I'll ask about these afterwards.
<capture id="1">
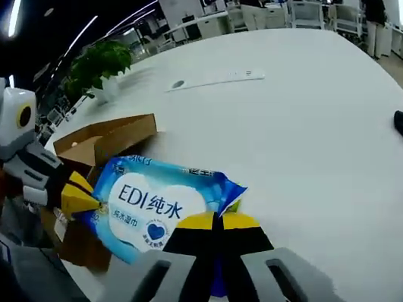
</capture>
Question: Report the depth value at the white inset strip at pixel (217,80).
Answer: I'd estimate 388 mm.

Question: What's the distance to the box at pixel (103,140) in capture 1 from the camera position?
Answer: Looks like 196 mm.

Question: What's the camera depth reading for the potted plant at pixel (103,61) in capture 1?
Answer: Depth: 511 mm.

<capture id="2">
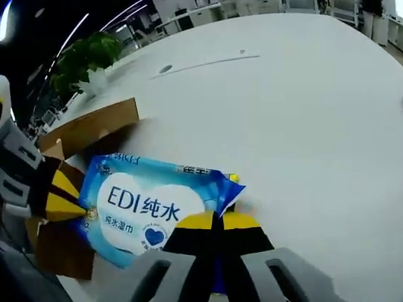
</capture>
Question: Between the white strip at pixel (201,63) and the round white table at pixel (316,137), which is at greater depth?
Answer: The white strip is further away.

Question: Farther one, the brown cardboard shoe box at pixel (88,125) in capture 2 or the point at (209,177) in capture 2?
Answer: The brown cardboard shoe box at pixel (88,125) in capture 2 is farther.

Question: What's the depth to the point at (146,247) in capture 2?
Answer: 109 mm or so.

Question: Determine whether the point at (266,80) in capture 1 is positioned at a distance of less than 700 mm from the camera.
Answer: yes

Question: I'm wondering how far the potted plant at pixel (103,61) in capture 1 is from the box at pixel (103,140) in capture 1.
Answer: About 560 mm, straight-line.

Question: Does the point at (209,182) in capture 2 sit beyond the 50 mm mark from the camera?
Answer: yes

